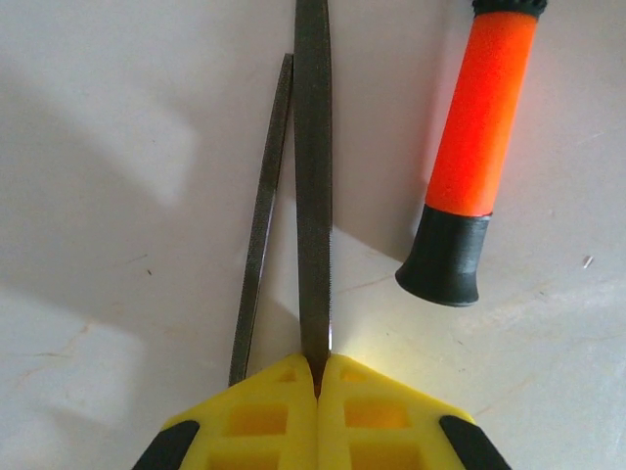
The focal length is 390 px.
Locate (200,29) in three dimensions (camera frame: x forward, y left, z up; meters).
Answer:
(0.071, 0.021, 0.038)

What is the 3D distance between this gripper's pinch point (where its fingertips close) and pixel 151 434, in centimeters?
5.0

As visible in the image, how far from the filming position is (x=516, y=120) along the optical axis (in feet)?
0.233

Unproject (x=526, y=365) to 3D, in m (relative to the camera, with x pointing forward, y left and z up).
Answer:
(0.087, -0.049, -0.030)

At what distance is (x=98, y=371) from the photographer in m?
0.097

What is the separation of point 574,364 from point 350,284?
0.054 metres

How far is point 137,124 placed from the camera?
0.077 m

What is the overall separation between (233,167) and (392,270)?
1.56 inches

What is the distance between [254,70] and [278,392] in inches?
2.41

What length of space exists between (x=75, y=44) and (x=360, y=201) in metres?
0.063

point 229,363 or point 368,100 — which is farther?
point 229,363

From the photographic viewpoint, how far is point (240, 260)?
0.084 meters

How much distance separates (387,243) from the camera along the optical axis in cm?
8.0

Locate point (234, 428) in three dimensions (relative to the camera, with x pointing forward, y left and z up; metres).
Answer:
(0.065, 0.014, -0.033)

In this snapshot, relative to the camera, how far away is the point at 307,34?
0.224ft

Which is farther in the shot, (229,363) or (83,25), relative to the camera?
(229,363)

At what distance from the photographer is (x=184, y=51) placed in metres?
0.072

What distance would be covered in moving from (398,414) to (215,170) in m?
0.058

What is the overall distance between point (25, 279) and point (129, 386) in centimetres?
3.6

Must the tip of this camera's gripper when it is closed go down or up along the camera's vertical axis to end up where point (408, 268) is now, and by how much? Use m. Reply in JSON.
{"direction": "up", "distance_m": 0.028}

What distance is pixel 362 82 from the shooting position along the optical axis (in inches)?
2.80

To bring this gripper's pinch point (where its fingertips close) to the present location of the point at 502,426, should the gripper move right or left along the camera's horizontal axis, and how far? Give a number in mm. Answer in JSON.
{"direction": "right", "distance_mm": 44}

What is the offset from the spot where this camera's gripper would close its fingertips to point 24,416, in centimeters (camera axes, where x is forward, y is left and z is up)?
(1.1, 8.1, -1.5)

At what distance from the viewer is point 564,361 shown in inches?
3.37
